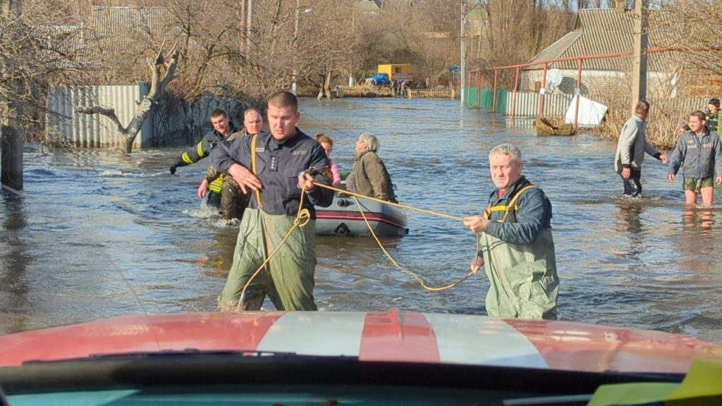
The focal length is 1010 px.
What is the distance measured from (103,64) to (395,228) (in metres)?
5.12

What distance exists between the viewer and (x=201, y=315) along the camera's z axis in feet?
10.7

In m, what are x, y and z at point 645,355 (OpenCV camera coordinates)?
(0.75, 0.40, 2.66)

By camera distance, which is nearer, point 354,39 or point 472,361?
point 472,361

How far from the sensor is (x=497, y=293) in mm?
6129

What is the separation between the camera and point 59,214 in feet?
49.8

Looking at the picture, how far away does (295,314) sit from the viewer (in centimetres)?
318

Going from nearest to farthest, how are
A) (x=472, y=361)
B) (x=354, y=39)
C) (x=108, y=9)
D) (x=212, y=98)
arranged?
1. (x=472, y=361)
2. (x=108, y=9)
3. (x=212, y=98)
4. (x=354, y=39)

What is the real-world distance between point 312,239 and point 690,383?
4767mm

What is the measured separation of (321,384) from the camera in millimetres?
2660

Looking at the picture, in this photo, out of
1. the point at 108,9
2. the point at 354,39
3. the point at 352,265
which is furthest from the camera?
the point at 354,39

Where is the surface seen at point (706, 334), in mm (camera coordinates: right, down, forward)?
(2836, 1080, 8281)

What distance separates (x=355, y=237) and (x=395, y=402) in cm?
1109

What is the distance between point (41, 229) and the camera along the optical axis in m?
13.5

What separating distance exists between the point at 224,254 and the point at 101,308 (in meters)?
3.27

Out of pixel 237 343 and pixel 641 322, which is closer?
pixel 237 343

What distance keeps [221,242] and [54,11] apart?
3512mm

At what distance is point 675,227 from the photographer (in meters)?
14.6

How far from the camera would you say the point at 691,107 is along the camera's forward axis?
27.4 metres

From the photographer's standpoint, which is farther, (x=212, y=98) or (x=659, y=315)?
(x=212, y=98)

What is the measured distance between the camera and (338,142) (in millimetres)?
33469

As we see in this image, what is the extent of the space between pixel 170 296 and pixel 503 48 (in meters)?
67.8

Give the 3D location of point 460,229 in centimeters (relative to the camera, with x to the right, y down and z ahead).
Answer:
(145, 39, 1471)
